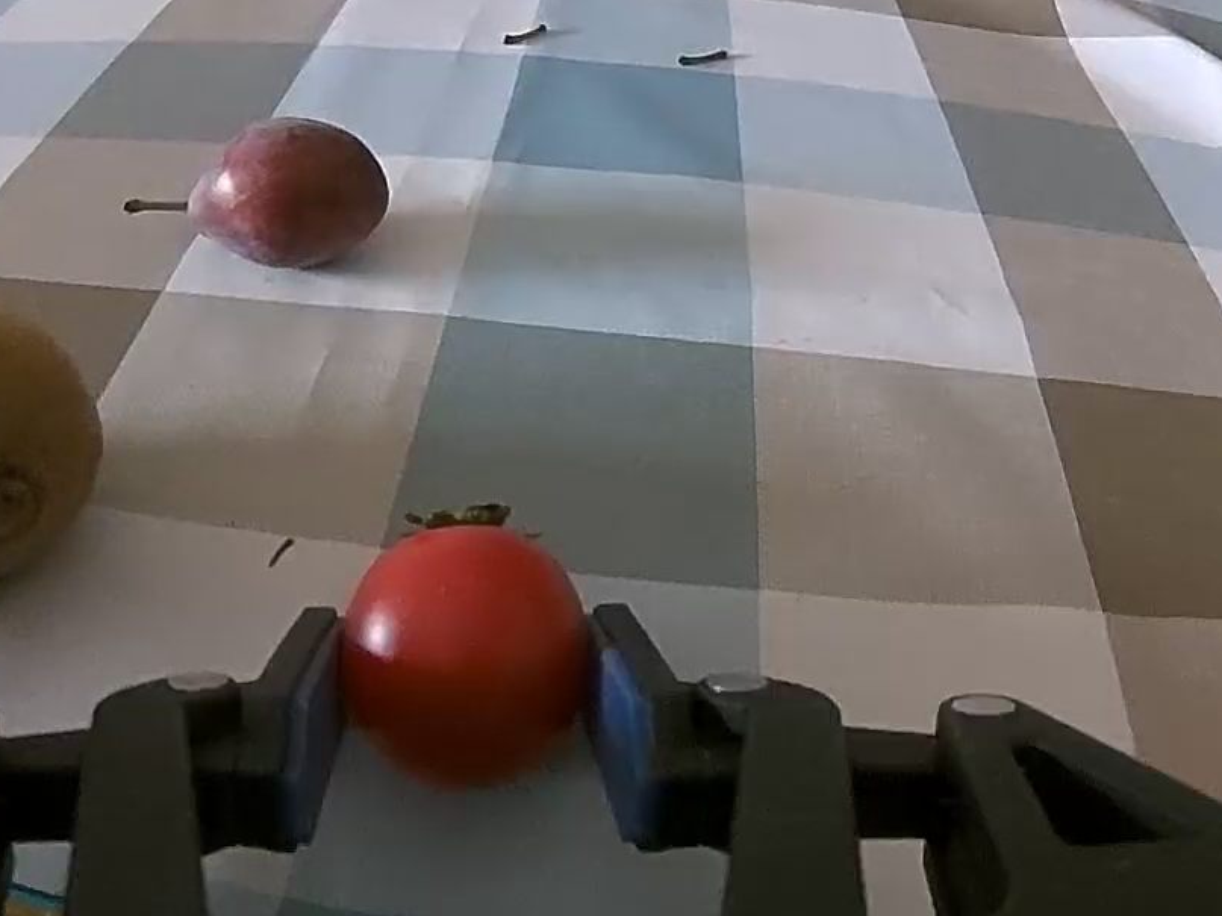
**Question:** Relative to where the red cherry tomato at (467,656) is, is the dark purple plum farther from the lens or closer to it? Format: JSON
**Answer:** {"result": "farther"}

**Question:** Compared with 2 inches, is the red cherry tomato at (467,656) narrower? Format: JSON
**Answer:** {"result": true}

**Question:** Is the dark purple plum too wide for gripper fingers that max out at 0.76 inches? Format: JSON
**Answer:** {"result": true}

